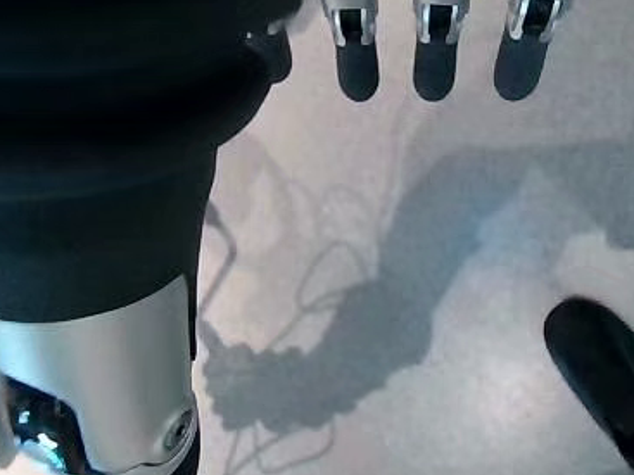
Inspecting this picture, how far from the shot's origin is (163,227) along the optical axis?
8.5 cm

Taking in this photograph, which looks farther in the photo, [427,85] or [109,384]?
[427,85]

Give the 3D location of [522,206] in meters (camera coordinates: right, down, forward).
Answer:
(0.195, -0.029, 0.503)

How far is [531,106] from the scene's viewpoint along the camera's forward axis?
1.641ft

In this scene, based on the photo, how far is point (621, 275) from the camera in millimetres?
461

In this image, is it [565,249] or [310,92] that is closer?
[565,249]

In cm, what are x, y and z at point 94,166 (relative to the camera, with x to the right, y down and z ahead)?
(-2.6, -0.8, 6.8)

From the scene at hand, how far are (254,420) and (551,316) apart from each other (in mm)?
355

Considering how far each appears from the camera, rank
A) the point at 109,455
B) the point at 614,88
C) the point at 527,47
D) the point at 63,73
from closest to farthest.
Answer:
the point at 63,73 < the point at 109,455 < the point at 527,47 < the point at 614,88

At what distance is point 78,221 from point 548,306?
486 millimetres

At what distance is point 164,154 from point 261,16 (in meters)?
0.02

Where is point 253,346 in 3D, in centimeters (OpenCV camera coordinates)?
(-7.3, 12.6, 65.6)

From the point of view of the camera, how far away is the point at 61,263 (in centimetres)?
8.1

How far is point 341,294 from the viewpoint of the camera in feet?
1.96

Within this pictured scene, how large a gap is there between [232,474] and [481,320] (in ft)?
1.14

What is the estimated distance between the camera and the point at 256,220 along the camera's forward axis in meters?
0.66

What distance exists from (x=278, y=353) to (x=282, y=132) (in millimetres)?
255

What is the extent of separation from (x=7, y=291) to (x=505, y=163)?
49.0 cm

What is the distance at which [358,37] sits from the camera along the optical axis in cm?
17.1

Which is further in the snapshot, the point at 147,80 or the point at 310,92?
the point at 310,92

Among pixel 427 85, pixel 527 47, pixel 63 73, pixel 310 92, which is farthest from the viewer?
pixel 310 92

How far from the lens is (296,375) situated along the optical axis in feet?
2.05

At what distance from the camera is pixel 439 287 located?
542 mm
